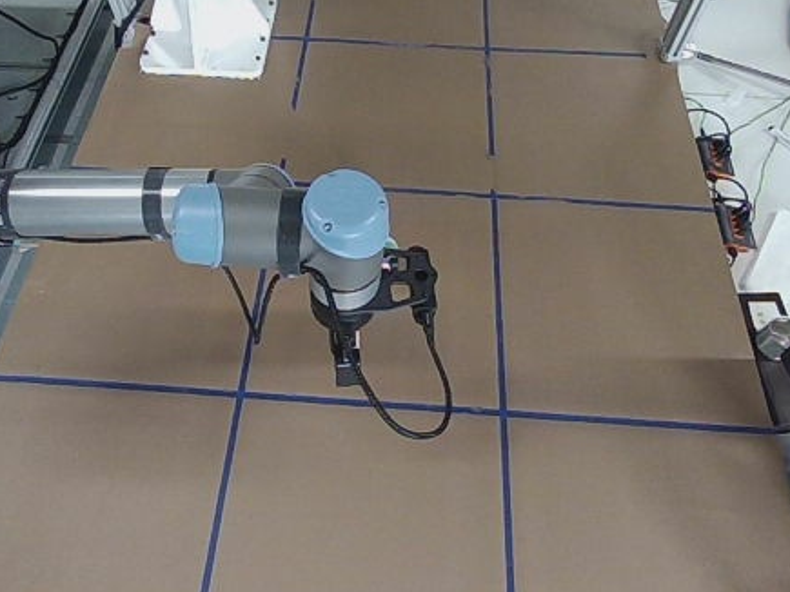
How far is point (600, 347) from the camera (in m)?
1.070
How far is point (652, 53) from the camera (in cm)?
144.5
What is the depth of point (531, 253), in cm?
117.3
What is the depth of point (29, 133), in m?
2.285
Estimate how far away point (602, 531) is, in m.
0.915
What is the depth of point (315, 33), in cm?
150.1
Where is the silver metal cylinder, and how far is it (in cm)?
(772, 340), 108.2 cm
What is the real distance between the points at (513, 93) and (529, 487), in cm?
77.7
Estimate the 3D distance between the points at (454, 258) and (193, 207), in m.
0.650
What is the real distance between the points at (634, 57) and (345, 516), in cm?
110.2
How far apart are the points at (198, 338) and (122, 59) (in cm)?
69.3
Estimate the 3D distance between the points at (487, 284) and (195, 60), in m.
0.757
